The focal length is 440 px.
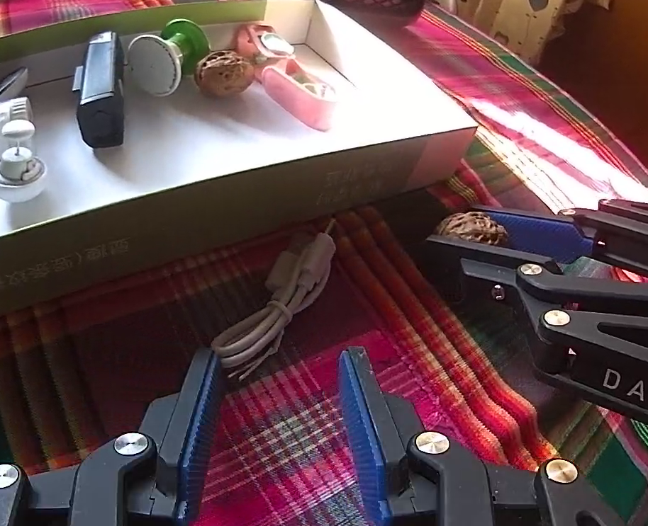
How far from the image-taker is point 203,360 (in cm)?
10.7

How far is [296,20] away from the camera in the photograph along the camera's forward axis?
252mm

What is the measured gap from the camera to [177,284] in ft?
0.458

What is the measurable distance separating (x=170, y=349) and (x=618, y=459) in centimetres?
18.2

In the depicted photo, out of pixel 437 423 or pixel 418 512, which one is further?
pixel 437 423

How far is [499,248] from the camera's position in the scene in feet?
0.463

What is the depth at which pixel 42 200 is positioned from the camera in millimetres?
143

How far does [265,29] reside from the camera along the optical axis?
23.3 cm

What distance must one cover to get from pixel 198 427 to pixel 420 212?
0.141 m

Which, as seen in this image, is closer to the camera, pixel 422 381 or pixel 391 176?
pixel 422 381

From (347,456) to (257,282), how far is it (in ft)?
0.216

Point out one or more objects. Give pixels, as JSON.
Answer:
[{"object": "coiled pale USB cable", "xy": [280, 303]}]

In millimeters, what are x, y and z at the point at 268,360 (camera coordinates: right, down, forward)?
(-17, 31, 134)

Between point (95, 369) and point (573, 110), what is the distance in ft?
1.392

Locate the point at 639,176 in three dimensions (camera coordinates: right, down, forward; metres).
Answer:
(0.284, -0.073, 0.310)

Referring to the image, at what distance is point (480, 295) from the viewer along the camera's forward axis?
5.59 inches

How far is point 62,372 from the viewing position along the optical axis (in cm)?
11.1
